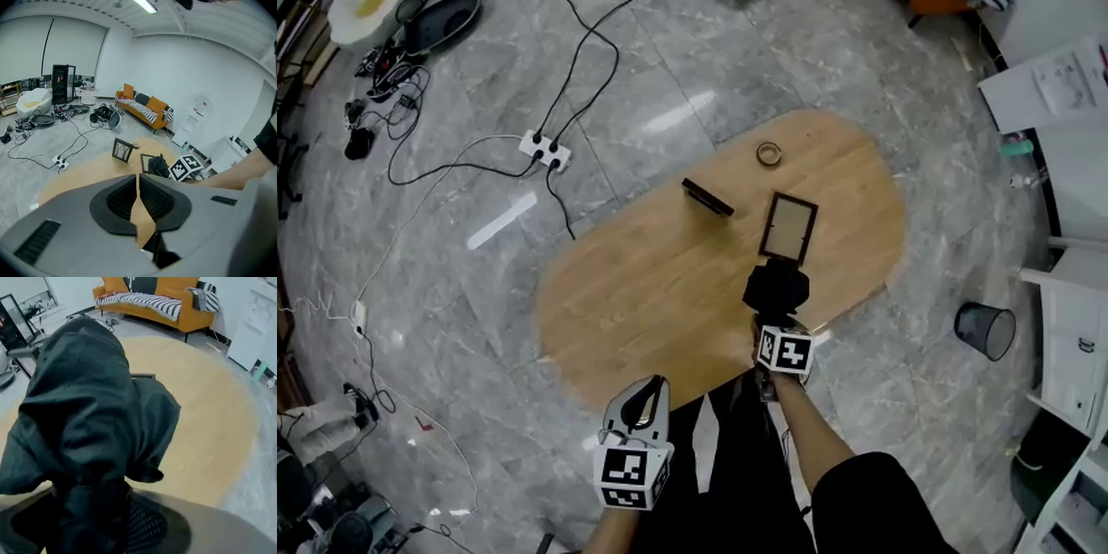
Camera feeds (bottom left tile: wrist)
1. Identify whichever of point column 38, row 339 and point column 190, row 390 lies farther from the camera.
point column 38, row 339
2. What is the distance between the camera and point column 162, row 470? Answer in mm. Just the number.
199
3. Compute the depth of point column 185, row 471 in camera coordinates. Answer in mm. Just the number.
202
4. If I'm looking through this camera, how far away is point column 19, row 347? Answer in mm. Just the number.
1410
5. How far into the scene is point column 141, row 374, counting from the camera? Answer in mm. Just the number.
317
